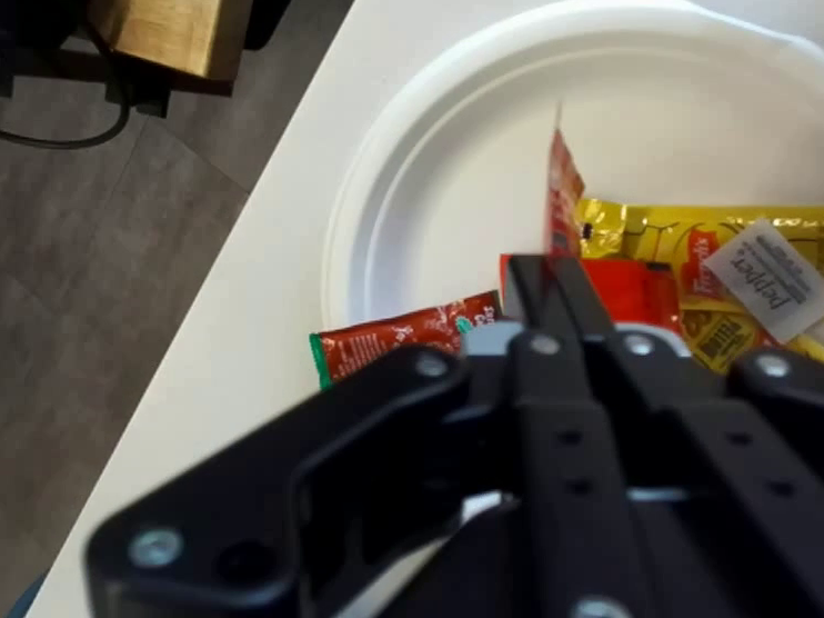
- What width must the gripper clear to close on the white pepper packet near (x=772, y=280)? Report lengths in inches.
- My estimate is 1.0 in.
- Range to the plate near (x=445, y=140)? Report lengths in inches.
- I'd estimate 12.2 in.
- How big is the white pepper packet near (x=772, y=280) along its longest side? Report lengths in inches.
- Estimated 1.5 in.
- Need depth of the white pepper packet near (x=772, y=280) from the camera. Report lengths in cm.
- It's roughly 27.2 cm from the lens.
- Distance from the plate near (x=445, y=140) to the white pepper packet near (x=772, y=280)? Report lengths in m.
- They're about 0.124 m apart.
